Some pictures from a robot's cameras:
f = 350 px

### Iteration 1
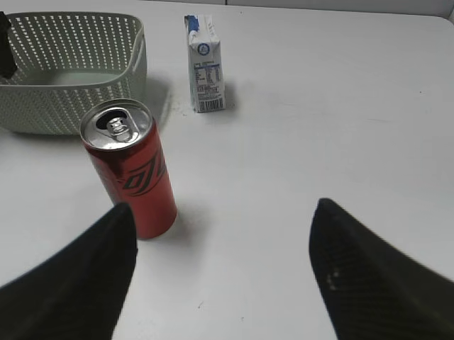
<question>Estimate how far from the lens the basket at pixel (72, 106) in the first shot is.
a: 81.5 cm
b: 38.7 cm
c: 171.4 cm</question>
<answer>b</answer>
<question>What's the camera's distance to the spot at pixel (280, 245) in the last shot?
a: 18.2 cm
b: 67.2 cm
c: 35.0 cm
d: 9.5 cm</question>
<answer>c</answer>

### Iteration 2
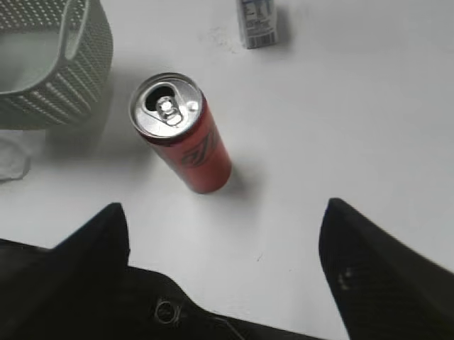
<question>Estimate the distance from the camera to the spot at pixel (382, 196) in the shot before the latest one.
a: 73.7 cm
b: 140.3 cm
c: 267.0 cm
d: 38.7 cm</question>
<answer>d</answer>
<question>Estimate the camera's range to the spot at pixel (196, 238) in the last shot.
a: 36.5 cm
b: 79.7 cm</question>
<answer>a</answer>
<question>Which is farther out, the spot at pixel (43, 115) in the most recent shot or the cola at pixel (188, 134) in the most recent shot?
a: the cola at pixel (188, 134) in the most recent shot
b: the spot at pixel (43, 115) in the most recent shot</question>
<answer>b</answer>
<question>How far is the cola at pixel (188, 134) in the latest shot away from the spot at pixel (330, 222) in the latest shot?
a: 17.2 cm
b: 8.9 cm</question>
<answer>a</answer>
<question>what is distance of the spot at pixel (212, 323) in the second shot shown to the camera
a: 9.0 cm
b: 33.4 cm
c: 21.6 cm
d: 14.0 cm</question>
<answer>b</answer>
